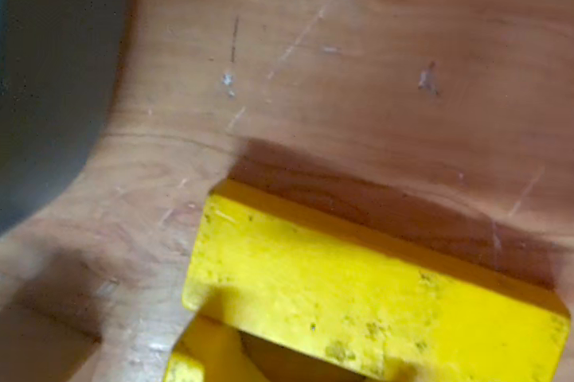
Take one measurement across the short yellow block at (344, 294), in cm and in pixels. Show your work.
Real size ~ 9.0 cm
Endpoints: (195, 243), (555, 367)
Size in the image = sqrt((555 - 195)**2 + (367 - 243)**2) = 381 px
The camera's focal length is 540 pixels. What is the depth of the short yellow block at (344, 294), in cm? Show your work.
Distance = focal length * real size / size in the image = 540 * 9.0 / 381 = 12.8 cm
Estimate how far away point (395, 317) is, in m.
0.13
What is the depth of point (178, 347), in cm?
12.4
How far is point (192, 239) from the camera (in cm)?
14.9
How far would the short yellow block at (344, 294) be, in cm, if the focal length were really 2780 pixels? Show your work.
Distance = focal length * real size / size in the image = 2780 * 9.0 / 381 = 65.7 cm
